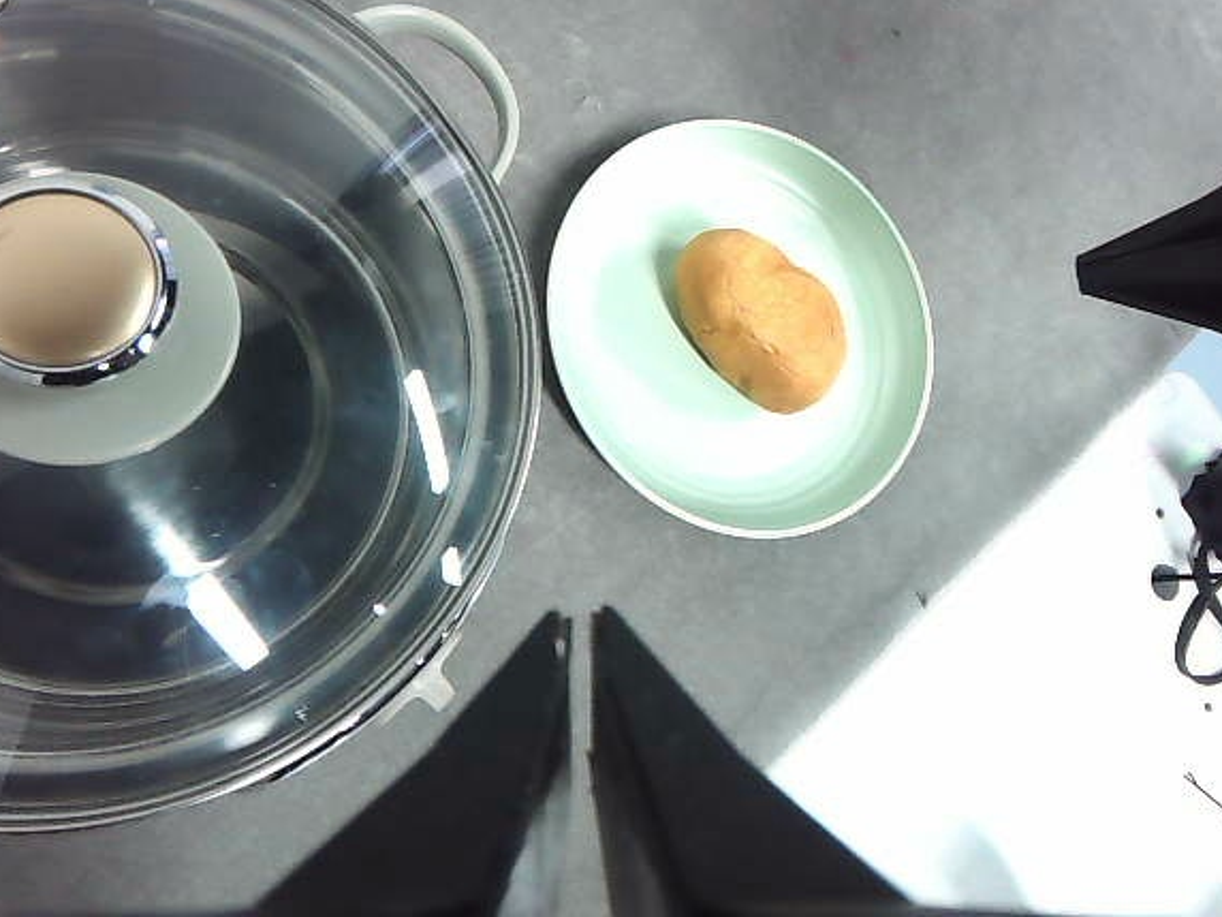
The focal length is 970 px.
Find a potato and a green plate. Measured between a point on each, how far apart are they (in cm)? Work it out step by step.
Potato: pixel (763, 317), depth ≈ 44.4 cm
Green plate: pixel (740, 469), depth ≈ 47.1 cm
Difference in the image plane ≈ 7.2 cm
Depth difference = 47.1 - 44.4 = 2.7 cm
Distance = √(difference in the image plane² + depth difference²) = √(7.2² + 2.7²) = 7.7 cm
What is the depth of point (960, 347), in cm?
53.1
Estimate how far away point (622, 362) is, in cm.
46.1
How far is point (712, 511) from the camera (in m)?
0.452
